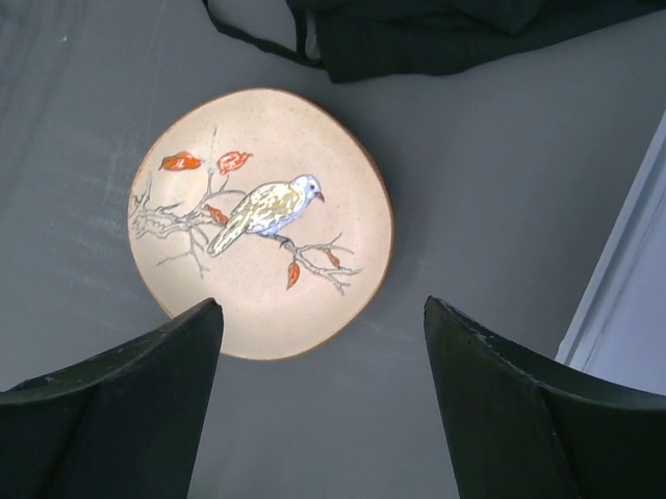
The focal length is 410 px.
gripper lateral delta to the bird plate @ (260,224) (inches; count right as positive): -2.1
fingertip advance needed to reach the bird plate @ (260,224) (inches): 5.6
